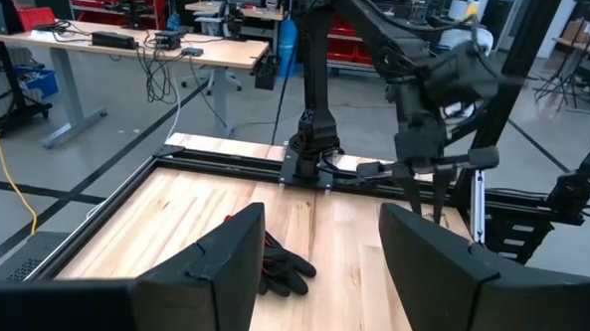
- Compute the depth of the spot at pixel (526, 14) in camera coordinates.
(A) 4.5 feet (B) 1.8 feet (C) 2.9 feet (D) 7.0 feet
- B
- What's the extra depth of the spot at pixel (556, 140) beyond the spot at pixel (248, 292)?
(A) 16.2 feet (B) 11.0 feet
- B
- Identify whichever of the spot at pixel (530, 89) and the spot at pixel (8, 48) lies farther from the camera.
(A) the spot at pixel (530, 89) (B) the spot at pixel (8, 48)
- A
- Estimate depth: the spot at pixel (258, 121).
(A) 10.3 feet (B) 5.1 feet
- A
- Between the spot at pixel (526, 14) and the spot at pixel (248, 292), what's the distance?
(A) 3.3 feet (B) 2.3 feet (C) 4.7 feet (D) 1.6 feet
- B
